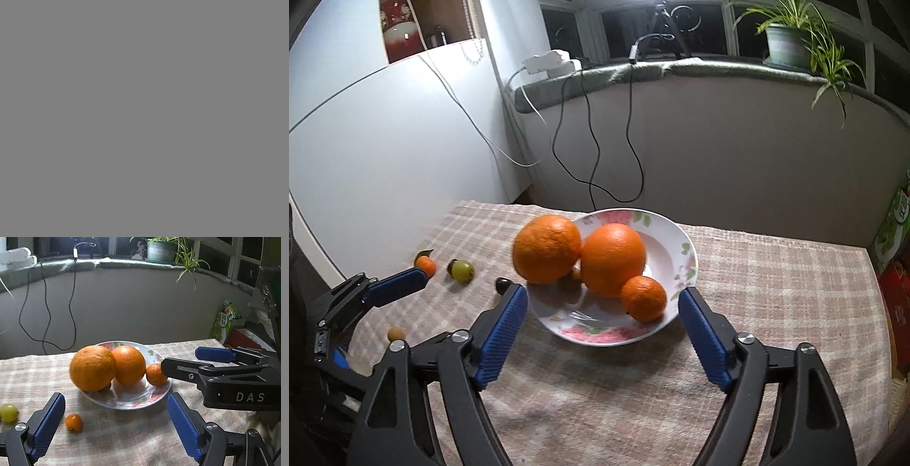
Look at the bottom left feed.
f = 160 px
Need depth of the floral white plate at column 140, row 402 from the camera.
Maybe 23.7 centimeters.
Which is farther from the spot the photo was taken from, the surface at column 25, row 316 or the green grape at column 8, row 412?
The more distant is the surface at column 25, row 316.
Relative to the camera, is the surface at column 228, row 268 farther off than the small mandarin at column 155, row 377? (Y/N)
Y
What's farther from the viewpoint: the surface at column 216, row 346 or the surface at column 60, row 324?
The surface at column 60, row 324 is deeper.
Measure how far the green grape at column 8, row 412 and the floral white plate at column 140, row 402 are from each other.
I'd say 21.3 centimeters.
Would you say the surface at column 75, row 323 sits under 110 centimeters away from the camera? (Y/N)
Y
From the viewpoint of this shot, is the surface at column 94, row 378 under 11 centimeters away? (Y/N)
N
